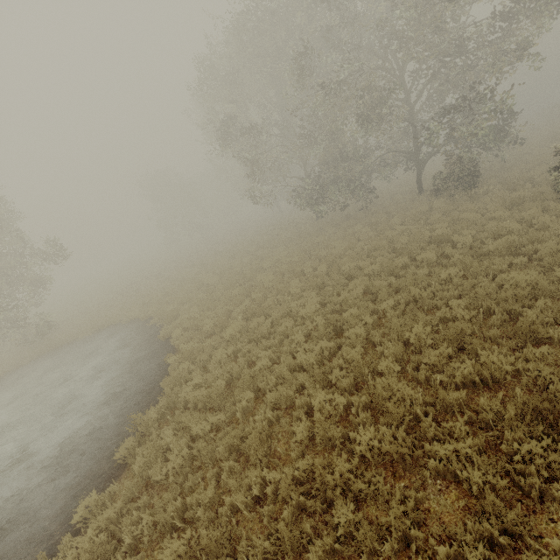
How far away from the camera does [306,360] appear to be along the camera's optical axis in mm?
7566

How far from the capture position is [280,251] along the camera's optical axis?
1975 centimetres

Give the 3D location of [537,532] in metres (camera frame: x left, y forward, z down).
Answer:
(-3.10, 3.37, 3.04)

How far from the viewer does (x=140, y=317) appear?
1719 centimetres

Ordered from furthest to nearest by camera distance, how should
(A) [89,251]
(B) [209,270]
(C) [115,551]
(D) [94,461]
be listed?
(A) [89,251], (B) [209,270], (D) [94,461], (C) [115,551]

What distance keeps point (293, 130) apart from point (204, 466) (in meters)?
19.8

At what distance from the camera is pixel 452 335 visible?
6.21m

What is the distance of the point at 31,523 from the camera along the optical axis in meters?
6.18

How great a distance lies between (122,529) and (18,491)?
16.3 feet

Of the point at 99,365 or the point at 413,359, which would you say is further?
the point at 99,365

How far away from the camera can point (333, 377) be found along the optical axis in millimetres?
6406

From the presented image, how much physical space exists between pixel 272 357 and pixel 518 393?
18.4ft

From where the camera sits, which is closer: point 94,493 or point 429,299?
point 94,493

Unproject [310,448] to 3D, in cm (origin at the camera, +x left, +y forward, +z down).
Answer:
(-58, 538, 324)

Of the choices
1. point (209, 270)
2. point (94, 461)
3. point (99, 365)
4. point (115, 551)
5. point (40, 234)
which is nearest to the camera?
point (115, 551)

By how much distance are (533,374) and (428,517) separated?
10.00 ft

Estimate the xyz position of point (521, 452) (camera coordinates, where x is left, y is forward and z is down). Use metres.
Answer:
(-3.33, 3.87, 2.39)

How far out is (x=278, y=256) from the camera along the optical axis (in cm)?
1780

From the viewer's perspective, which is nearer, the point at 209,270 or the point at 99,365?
the point at 99,365

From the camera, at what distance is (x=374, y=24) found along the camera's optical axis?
18.0m

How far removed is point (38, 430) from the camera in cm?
984
